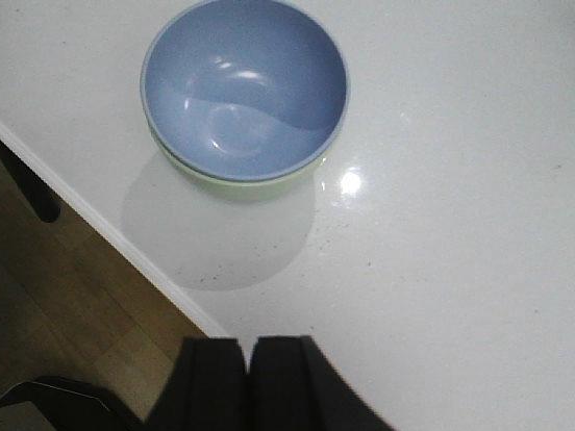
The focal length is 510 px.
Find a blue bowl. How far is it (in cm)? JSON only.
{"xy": [245, 82], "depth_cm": 38.7}
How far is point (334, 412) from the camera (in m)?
0.085
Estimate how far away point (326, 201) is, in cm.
37.5
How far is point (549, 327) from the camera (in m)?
0.333
